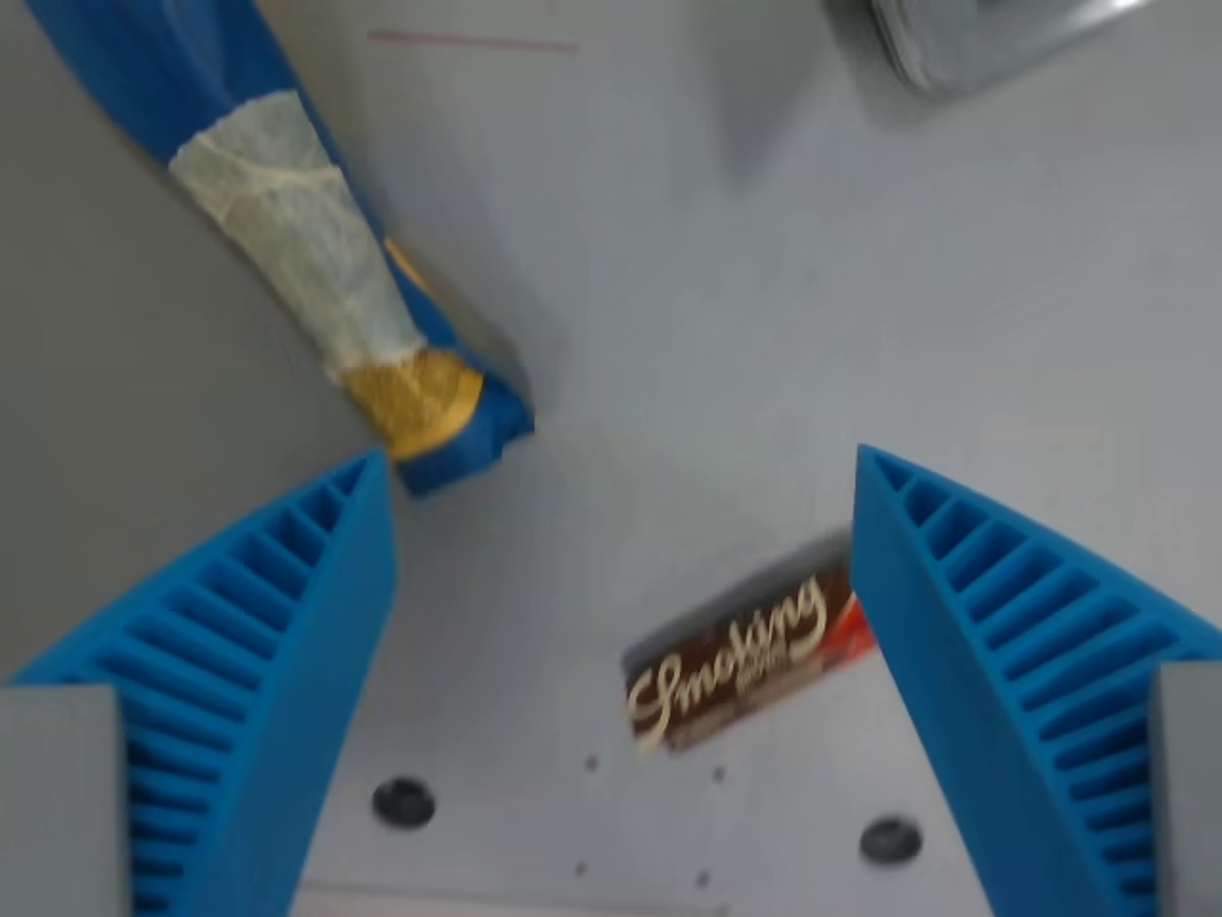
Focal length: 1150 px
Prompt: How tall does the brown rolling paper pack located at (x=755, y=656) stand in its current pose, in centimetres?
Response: 2.3 cm

